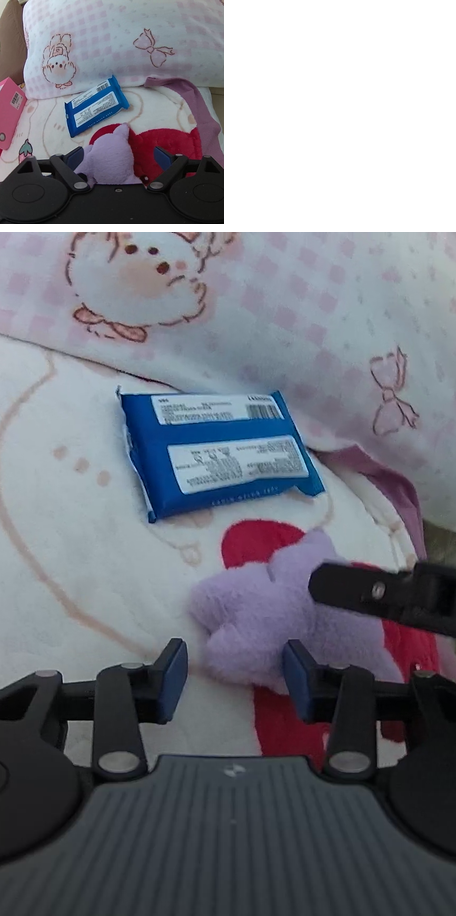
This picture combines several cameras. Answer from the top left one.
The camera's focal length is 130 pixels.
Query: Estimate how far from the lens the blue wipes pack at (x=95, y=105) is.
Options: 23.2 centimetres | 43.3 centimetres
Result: 23.2 centimetres
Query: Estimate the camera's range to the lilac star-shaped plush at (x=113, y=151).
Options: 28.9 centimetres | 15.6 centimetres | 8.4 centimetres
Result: 15.6 centimetres
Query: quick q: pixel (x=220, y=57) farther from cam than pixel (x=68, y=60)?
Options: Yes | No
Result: No
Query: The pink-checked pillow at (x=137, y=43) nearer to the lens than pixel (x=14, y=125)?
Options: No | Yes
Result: Yes
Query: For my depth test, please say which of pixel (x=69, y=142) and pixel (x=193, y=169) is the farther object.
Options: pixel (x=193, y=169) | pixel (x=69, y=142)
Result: pixel (x=69, y=142)
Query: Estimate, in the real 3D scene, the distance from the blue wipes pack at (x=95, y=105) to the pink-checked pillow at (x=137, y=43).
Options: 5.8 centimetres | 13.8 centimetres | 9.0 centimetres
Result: 13.8 centimetres
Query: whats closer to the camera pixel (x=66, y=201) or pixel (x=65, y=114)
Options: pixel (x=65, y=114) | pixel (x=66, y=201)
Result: pixel (x=66, y=201)
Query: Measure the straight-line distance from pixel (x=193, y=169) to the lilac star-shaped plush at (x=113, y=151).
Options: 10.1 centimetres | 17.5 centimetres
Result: 10.1 centimetres
